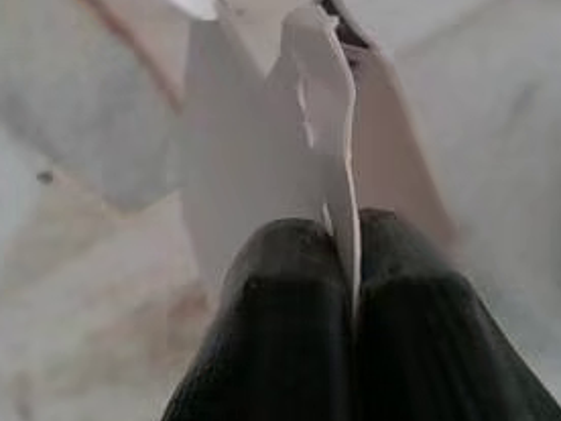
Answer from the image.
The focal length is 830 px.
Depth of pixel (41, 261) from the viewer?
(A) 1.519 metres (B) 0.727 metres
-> B
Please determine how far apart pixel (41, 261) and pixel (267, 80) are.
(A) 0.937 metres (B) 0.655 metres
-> B
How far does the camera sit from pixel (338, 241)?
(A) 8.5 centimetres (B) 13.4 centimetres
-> A
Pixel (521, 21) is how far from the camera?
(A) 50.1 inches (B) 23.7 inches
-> B
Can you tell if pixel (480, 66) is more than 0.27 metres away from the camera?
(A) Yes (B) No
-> A
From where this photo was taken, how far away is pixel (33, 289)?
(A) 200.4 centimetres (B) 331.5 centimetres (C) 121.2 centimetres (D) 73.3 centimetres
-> D
